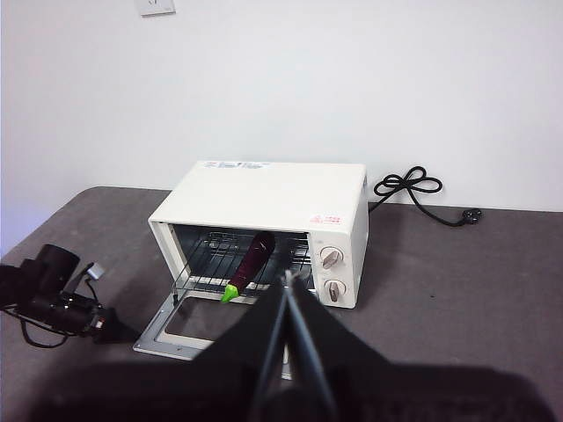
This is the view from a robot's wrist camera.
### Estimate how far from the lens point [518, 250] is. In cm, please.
~80.3 cm

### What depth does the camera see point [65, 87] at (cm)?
~103.5 cm

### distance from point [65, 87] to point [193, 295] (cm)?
~67.1 cm

